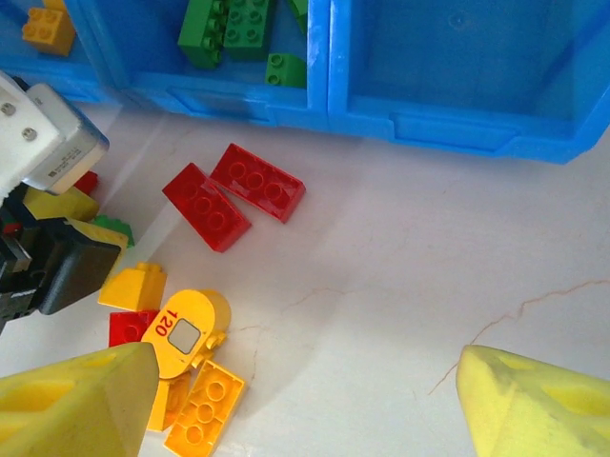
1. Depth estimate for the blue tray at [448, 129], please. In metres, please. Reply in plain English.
The blue tray at [448, 129] is at a depth of 0.227m.
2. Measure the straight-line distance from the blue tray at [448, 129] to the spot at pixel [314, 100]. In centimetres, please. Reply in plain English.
From the blue tray at [448, 129] to the spot at pixel [314, 100] it is 8.4cm.
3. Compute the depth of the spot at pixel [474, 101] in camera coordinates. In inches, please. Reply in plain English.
The range from the camera to the spot at pixel [474, 101] is 10.8in.
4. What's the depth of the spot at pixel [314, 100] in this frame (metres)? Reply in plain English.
The spot at pixel [314, 100] lies at roughly 0.230m from the camera.
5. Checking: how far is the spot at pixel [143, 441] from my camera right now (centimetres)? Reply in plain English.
From the lens, the spot at pixel [143, 441] is about 27.6cm away.
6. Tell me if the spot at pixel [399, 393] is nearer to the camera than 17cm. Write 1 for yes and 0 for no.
0
